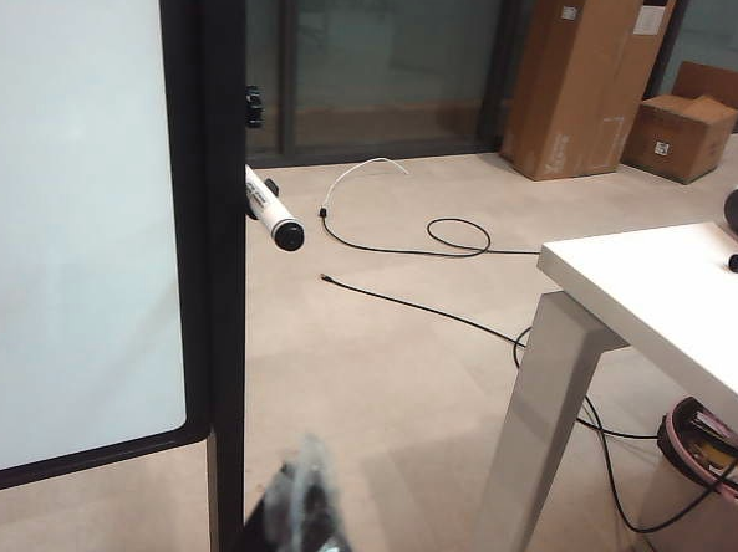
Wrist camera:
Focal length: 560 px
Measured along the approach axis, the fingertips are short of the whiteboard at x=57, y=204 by 186 mm.
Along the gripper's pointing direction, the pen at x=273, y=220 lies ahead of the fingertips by 178 mm.
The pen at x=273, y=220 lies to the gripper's left.
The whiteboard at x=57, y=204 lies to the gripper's left.
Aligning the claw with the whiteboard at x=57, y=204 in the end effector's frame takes 140 mm left and 45 mm down.
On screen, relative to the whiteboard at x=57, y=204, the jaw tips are lower.
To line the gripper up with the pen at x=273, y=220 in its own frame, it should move 33 mm left and 48 mm down.
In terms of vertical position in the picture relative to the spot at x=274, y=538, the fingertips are further up.
